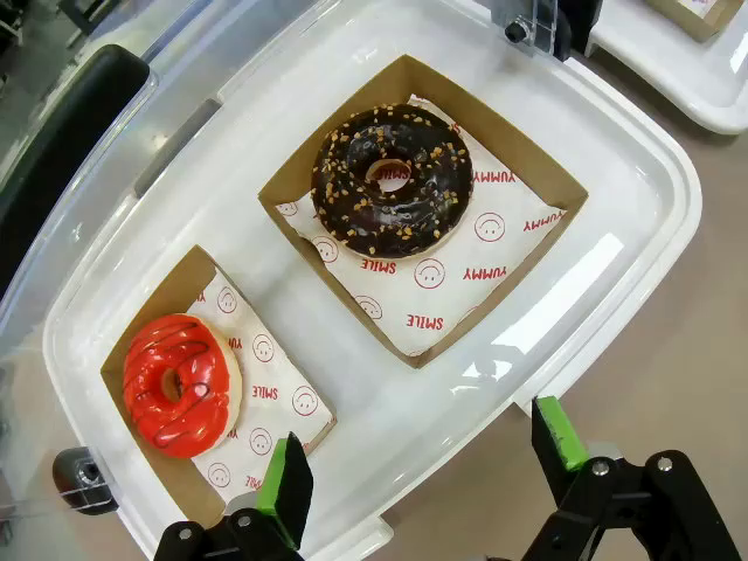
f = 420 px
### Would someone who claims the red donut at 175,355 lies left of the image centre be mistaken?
no

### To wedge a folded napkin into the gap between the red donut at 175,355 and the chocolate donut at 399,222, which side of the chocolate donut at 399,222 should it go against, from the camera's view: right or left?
left

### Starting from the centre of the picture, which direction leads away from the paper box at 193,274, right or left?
right

